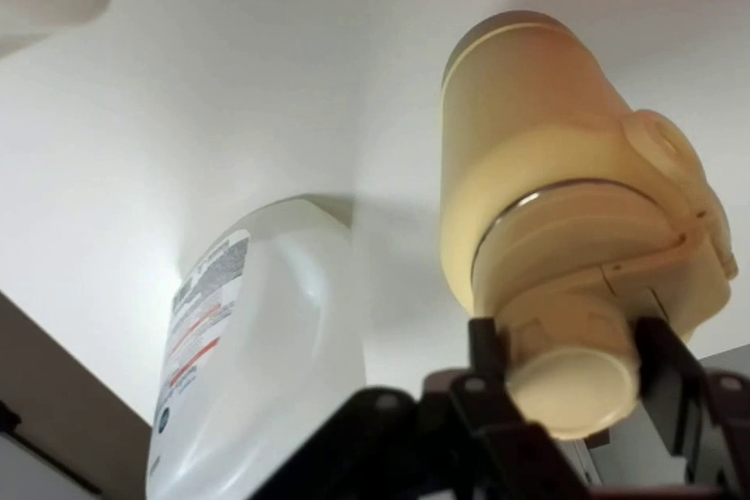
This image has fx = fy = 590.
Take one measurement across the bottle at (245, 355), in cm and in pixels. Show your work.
True size ≈ 18.7 cm
Edge pixels: (150, 449), (350, 253)
Size in the image = √((350 − 150)² + (449 − 253)²) = 280 px
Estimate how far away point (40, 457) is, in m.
1.964
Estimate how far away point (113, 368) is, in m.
0.563
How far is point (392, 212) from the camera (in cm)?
50.7
